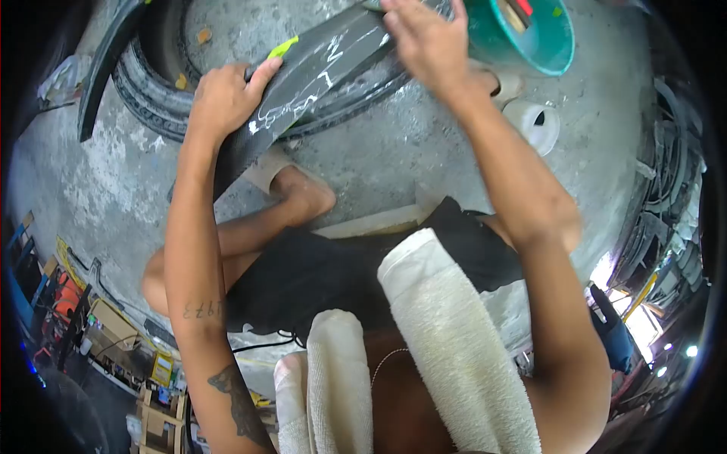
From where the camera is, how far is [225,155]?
0.258 m

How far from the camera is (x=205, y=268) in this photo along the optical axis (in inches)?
8.23

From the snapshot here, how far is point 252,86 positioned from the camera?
8.43 inches

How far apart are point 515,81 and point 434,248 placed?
547 millimetres

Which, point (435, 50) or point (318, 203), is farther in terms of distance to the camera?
point (318, 203)

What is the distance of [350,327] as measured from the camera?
0.759 feet

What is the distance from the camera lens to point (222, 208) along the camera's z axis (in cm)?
59.2

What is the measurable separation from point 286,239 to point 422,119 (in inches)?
18.09

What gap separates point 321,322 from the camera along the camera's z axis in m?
0.237

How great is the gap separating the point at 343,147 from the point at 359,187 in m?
0.125

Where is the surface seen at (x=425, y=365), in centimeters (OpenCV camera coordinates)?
(5.1, 11.3, 15.6)

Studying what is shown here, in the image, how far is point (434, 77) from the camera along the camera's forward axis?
0.228 m

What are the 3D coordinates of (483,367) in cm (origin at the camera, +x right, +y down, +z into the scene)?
(9.9, 11.8, 14.5)

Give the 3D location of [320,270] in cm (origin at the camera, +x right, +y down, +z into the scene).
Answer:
(-6.9, 7.7, 37.8)

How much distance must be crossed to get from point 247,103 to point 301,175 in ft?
0.998

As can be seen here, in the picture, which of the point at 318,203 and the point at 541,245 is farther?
the point at 318,203

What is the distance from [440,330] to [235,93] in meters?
0.318

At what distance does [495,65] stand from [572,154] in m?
0.723

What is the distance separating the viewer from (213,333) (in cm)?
20.3

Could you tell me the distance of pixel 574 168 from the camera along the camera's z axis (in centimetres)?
73.1
